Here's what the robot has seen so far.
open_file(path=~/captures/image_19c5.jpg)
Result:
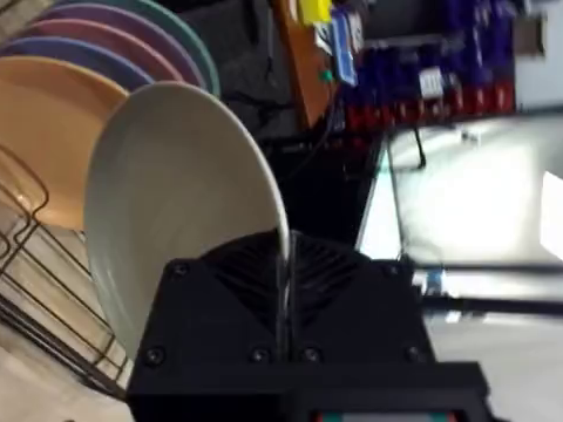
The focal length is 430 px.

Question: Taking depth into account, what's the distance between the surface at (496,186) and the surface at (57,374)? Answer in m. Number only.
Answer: 3.0

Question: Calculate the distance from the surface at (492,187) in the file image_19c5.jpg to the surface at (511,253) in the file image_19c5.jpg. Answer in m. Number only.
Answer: 0.5

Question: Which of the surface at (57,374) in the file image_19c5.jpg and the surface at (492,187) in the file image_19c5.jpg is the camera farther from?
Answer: surface at (492,187) in the file image_19c5.jpg

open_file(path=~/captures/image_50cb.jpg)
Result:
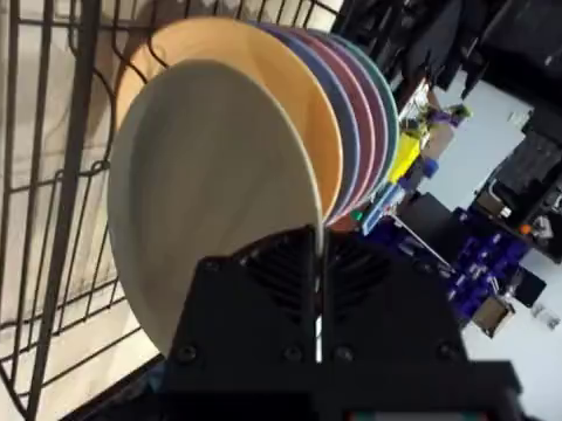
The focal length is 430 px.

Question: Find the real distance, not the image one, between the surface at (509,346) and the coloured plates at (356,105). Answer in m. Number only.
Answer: 4.3

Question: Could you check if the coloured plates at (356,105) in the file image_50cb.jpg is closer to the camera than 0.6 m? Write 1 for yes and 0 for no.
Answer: 1

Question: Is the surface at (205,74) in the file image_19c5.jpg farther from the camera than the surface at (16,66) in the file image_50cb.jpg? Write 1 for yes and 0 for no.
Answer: 1

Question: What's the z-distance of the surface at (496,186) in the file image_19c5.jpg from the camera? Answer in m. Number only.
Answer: 2.9

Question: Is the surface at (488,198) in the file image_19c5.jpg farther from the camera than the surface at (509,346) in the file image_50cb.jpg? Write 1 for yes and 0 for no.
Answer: 0

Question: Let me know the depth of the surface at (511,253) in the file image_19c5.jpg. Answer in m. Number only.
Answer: 3.0

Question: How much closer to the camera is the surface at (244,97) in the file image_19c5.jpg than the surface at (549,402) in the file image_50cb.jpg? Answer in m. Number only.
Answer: 1.2

